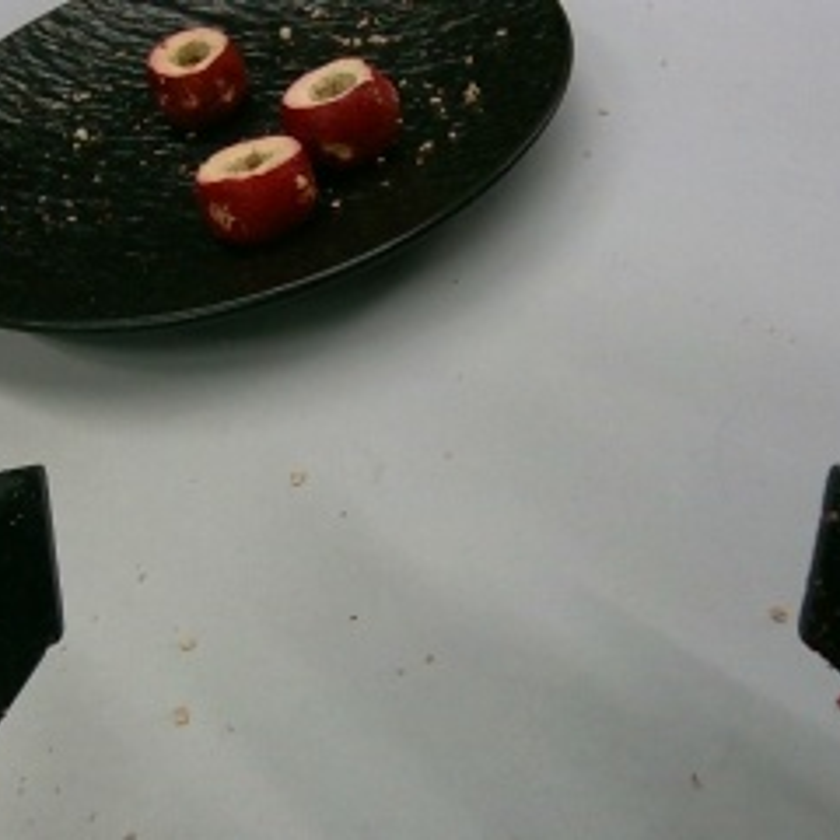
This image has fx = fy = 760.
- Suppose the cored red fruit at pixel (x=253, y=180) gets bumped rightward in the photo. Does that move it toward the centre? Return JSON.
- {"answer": "yes"}
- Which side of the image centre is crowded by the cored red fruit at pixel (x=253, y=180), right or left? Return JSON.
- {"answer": "left"}
